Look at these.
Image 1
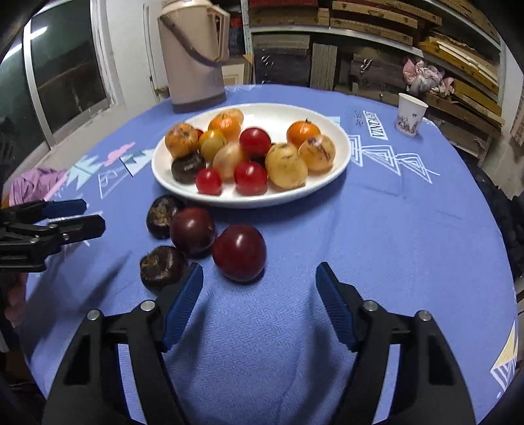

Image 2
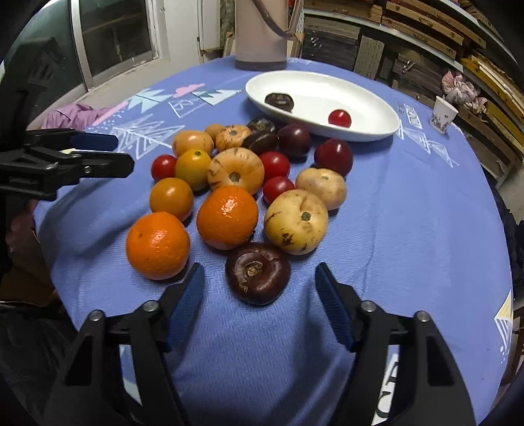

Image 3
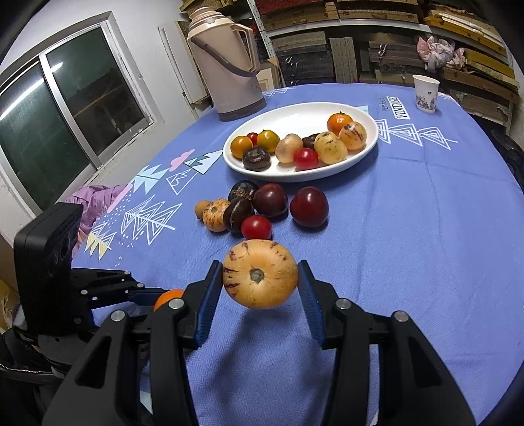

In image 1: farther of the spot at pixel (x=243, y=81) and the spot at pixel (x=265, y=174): spot at pixel (x=243, y=81)
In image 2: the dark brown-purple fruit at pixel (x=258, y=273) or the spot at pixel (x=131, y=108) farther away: spot at pixel (x=131, y=108)
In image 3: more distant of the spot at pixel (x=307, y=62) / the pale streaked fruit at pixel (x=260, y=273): spot at pixel (x=307, y=62)
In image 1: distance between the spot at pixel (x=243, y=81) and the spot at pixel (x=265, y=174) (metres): 1.315
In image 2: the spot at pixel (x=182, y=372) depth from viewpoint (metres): 0.094
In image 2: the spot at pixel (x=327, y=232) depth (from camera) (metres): 0.161
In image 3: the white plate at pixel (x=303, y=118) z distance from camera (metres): 0.377
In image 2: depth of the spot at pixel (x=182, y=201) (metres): 0.146
